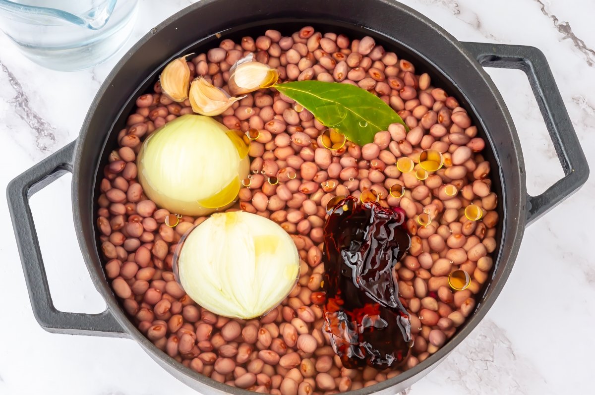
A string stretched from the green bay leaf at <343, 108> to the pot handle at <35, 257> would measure 20.2 centimeters.
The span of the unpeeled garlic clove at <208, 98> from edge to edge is 1.9 centimeters.
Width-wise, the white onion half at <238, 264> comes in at 7.0 centimeters.
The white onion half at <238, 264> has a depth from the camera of 50.3 centimeters.
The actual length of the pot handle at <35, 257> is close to 9.2 centimeters.
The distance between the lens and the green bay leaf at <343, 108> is 54.1 centimeters.
